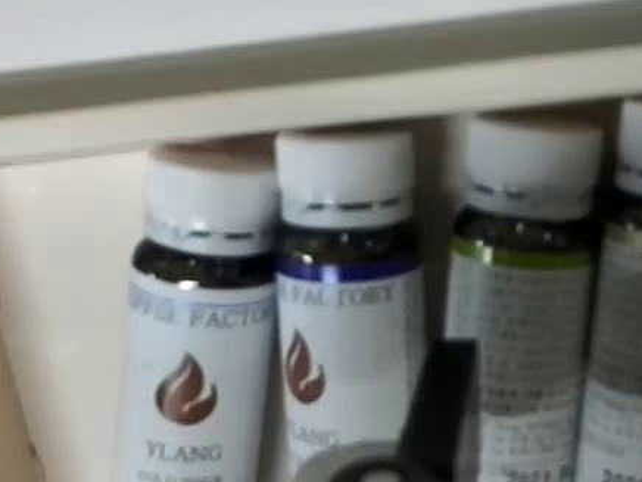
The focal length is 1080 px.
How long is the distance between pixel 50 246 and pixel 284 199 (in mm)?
52

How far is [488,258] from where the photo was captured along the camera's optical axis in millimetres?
174

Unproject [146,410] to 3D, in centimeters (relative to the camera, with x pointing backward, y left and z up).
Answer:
(-19.3, 2.8, -2.9)

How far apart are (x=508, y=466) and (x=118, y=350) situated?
0.08 metres

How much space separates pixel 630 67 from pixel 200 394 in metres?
0.09

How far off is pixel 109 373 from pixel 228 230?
4.7cm

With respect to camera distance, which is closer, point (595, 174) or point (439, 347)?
point (439, 347)

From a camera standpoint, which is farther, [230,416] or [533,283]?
[230,416]

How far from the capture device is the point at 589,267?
0.17 metres

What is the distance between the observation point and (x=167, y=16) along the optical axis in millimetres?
198

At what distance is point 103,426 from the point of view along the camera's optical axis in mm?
220

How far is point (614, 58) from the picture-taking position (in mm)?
160

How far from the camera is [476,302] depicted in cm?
17.6

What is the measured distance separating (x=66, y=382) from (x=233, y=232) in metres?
0.06

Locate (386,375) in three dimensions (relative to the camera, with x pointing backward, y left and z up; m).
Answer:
(-0.185, -0.011, -0.023)

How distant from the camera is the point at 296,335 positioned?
185 mm

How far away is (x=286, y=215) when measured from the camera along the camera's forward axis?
0.18m

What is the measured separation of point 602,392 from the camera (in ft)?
0.58

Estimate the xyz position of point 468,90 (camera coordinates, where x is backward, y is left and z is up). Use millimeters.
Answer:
(-167, -23, 23)

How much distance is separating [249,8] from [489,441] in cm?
8.4

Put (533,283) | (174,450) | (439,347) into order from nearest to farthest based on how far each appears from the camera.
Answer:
(439,347) → (533,283) → (174,450)

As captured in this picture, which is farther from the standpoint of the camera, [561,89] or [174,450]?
[174,450]

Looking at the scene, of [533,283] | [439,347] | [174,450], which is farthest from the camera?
[174,450]
